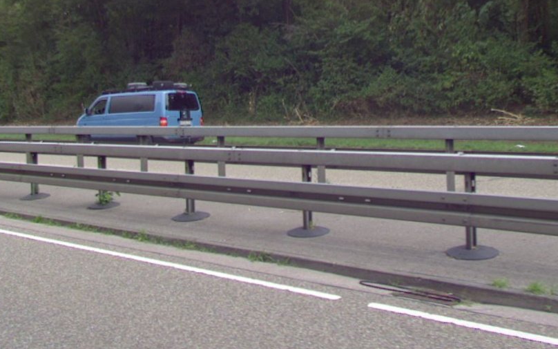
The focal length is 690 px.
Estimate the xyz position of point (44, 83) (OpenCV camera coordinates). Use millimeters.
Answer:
(-15136, -5666, 43700)

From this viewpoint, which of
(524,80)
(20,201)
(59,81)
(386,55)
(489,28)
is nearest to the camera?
(20,201)

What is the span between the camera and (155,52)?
1646 inches

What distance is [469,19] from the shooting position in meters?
25.1

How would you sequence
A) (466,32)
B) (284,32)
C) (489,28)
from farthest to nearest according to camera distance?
1. (284,32)
2. (489,28)
3. (466,32)

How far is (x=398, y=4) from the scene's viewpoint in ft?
111

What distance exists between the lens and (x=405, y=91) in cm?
2693

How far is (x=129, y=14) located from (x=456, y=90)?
70.0ft

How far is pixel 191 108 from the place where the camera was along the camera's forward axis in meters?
20.2

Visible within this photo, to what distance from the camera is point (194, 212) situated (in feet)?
30.7

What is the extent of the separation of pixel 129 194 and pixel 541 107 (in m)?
19.0

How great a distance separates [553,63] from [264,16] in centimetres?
1553

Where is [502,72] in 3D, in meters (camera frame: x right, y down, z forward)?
(8.04, -3.61, 24.88)

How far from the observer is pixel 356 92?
1124 inches

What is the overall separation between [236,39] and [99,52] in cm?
938

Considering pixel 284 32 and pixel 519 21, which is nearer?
pixel 519 21

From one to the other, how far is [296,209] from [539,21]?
79.3 feet

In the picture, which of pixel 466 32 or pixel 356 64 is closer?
pixel 466 32

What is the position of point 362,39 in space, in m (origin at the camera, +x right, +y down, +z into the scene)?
(3.39, -5.33, 27.63)

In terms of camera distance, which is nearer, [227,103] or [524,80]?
[227,103]

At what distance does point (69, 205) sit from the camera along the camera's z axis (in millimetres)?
11107

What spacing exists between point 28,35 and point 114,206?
4010 cm

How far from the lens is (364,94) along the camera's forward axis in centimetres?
2815
